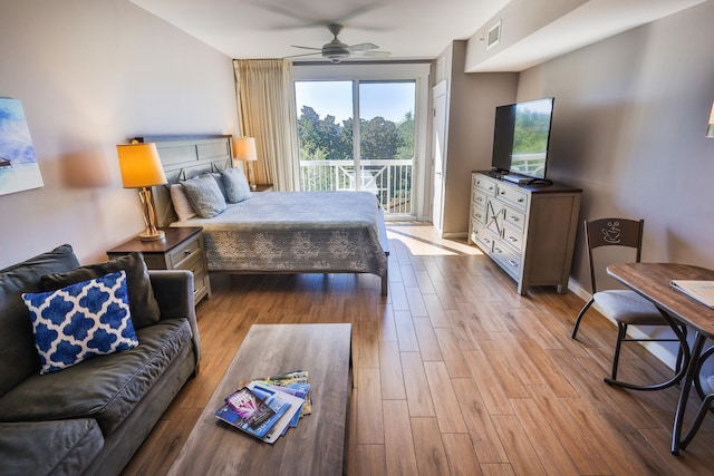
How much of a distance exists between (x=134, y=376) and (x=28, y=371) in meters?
0.46

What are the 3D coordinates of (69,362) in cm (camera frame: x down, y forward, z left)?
(57, 165, 130)

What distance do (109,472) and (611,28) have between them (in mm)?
3912

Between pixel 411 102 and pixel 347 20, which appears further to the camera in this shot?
pixel 411 102

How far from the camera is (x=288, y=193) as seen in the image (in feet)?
15.4

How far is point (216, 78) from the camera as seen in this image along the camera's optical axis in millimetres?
4730

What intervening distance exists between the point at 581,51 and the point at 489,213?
67.9 inches

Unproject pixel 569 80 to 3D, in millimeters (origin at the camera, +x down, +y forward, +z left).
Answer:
(-1484, 3424, -2005)

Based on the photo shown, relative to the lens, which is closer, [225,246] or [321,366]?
[321,366]

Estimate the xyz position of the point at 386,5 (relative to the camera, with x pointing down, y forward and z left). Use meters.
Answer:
(-2.01, 3.13, -0.26)

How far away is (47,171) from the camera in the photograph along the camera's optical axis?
221 centimetres

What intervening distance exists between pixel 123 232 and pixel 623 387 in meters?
3.66

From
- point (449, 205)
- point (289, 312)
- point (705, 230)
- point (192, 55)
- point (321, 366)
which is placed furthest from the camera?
point (449, 205)

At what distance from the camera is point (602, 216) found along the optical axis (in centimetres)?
300

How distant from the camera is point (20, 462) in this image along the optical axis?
1186 mm

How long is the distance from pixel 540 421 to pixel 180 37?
4548 mm

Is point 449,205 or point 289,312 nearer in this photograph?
point 289,312

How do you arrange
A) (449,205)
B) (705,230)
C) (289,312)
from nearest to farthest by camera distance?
(705,230), (289,312), (449,205)

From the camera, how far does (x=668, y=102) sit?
2.35 m

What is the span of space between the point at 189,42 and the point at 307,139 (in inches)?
90.0

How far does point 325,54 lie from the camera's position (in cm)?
386

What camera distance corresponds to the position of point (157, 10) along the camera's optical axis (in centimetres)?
321

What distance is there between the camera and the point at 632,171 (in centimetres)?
267
